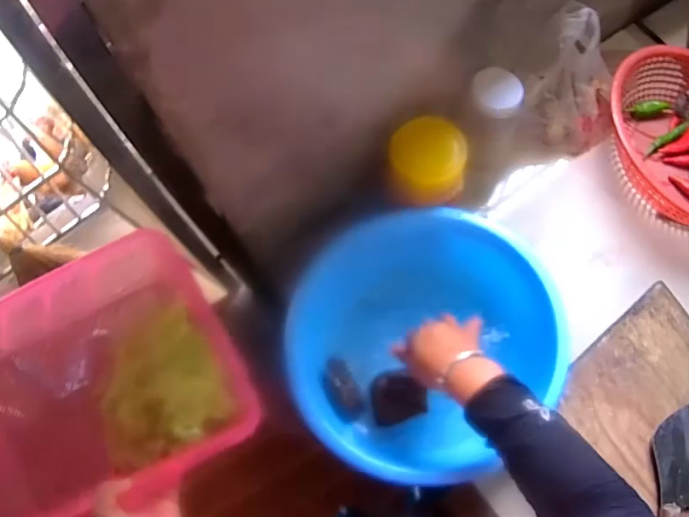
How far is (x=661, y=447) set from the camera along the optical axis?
557 millimetres

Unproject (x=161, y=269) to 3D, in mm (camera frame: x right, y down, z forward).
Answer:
(-191, 12, 525)

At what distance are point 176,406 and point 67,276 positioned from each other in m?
0.174

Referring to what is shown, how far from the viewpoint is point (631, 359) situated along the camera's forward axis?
0.602 meters

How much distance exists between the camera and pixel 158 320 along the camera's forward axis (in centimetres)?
52.2

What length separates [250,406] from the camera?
0.486 m

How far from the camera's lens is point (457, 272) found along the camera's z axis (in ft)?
2.103

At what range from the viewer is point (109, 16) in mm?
298

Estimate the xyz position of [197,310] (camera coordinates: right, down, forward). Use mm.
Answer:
(-151, 54, 525)

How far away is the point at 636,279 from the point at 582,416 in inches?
9.59

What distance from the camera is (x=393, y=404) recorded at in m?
0.644

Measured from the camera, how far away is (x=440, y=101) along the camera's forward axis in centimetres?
65.8

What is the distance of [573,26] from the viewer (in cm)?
62.8

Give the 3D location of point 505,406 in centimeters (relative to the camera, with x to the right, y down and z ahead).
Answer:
(14.0, 13.1, 43.3)

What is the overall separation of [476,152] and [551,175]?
0.503 feet
